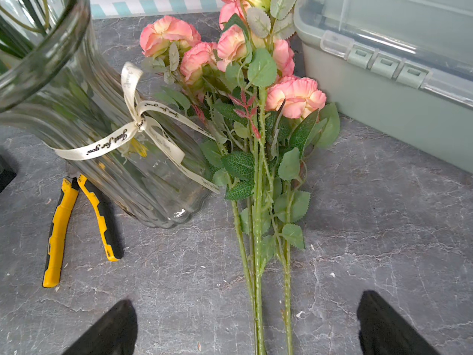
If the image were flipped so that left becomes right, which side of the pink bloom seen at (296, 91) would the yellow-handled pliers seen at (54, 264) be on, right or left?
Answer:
Right
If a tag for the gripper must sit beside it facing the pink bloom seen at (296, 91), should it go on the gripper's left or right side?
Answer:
Right
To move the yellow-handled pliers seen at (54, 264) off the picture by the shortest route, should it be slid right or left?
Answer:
Left
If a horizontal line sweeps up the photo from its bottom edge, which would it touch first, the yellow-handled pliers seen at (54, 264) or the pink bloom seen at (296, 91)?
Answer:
The yellow-handled pliers
